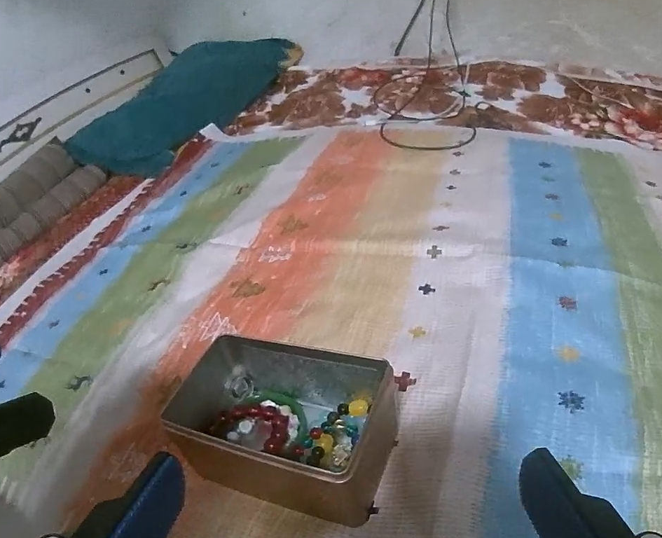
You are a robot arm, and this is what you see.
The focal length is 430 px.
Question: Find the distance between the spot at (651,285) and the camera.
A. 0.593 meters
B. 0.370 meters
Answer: B

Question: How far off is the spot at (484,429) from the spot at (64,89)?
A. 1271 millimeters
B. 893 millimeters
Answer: A

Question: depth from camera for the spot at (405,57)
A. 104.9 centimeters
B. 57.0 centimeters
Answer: A

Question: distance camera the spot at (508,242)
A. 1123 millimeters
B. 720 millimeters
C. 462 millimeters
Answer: C

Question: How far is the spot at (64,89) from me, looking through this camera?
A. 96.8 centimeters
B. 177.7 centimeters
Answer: A

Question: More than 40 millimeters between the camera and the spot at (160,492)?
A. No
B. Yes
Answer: B

